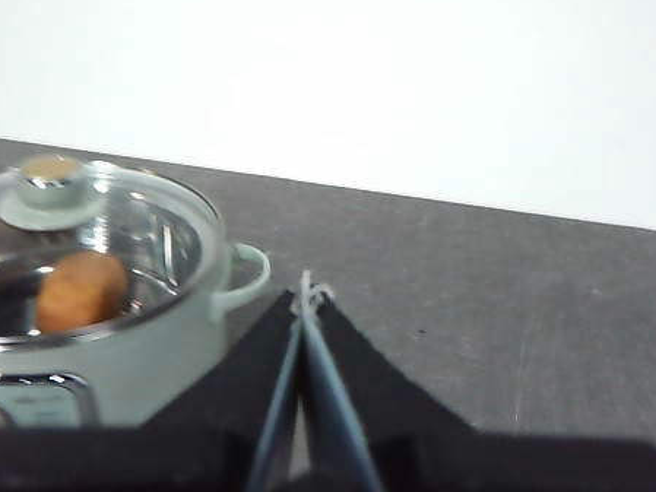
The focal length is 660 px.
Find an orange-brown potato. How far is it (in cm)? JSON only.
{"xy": [79, 288], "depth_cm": 48.2}
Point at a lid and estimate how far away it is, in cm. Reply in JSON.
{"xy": [50, 222], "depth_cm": 43.9}
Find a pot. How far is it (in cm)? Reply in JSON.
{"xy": [158, 375], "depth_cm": 42.0}
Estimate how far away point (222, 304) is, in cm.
45.0
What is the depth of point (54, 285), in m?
0.481
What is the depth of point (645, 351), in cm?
61.5
